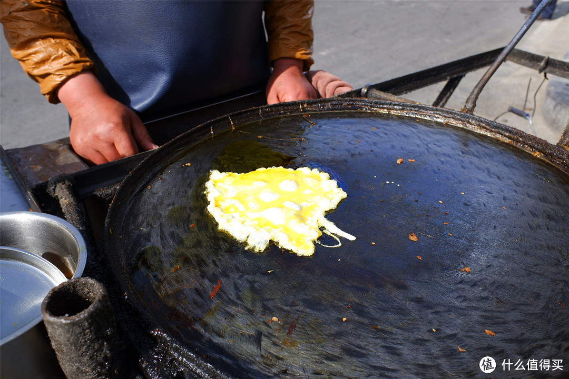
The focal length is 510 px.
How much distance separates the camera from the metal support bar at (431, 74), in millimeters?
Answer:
948 mm
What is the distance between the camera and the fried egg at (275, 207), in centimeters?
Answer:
63.5 cm
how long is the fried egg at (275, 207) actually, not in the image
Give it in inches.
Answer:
7.5 in
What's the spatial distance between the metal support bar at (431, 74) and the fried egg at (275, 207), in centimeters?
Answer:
48.4 cm
